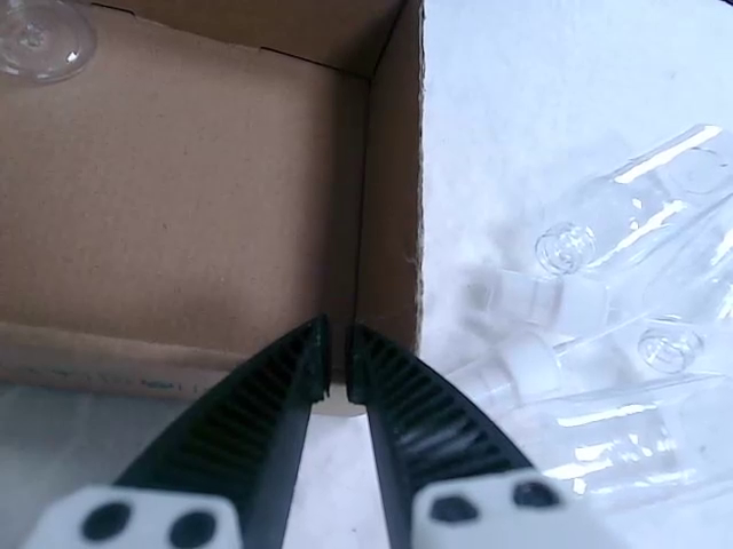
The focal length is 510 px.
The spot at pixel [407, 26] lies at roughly 0.202 m from the camera.
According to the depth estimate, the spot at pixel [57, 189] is 0.185 m from the camera.
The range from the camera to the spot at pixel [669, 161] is 0.307 m.
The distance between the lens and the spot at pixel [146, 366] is 0.132 m.
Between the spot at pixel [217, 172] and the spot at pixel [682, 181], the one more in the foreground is the spot at pixel [217, 172].
